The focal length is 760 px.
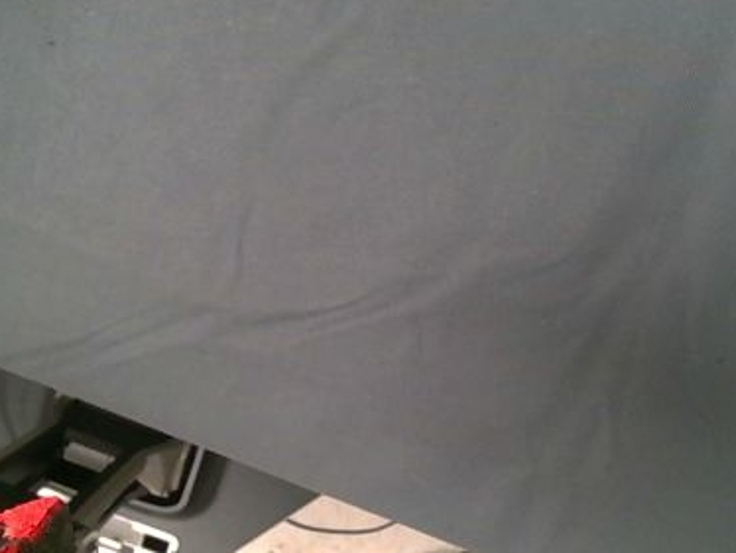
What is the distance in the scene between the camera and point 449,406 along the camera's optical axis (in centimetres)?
32.1

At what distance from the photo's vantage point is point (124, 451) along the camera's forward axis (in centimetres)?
86.2

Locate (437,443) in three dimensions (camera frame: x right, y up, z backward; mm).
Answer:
(31, -73, -327)

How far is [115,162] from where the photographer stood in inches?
12.06

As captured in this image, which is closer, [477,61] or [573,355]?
[477,61]

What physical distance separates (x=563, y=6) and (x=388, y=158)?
8.3 cm

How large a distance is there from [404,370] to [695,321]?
0.119 m

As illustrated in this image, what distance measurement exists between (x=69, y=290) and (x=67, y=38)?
10.3 centimetres

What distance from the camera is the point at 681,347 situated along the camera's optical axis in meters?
0.302

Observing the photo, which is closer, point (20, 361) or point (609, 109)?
point (609, 109)

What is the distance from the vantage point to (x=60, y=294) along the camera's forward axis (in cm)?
32.7

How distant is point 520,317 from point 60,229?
194 mm

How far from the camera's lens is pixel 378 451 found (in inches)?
13.05

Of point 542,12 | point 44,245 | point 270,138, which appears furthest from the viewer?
point 44,245

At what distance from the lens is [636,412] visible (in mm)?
311

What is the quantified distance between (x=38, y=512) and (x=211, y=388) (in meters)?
0.246

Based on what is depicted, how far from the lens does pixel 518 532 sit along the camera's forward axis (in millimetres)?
334

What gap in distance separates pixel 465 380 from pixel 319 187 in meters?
0.100

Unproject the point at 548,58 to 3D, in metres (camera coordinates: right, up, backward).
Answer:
(0.065, 0.079, -0.277)

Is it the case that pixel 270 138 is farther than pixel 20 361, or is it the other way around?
pixel 20 361

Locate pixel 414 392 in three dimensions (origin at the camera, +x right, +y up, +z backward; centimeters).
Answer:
(2.0, -5.0, -32.1)

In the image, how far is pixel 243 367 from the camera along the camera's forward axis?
327 millimetres

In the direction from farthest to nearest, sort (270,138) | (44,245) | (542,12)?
(44,245) > (270,138) > (542,12)
